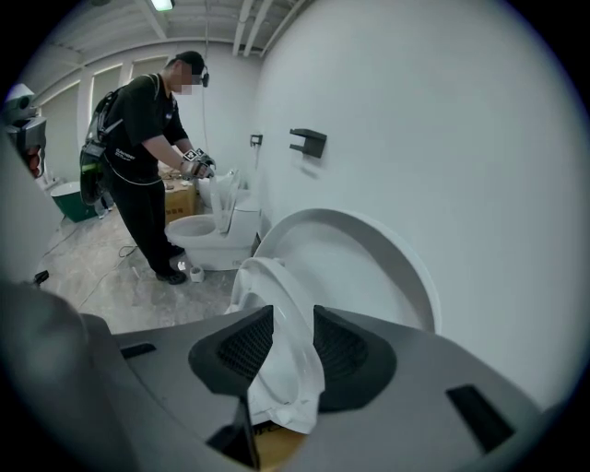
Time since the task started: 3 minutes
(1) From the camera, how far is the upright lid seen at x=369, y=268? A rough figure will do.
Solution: About 14 centimetres.
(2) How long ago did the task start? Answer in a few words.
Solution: 3 minutes ago
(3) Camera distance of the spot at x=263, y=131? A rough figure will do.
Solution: About 119 centimetres.
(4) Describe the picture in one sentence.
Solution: A gripper with two black fingers is in front of a white item and a large rounded white panel by a wall, while a person in dark clothes and a cap works beside a white toilet in the background.
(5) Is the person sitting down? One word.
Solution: No
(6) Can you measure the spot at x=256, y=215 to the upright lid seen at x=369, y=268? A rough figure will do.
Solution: About 85 centimetres.
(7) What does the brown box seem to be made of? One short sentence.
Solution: It seems to be made of cardboard.
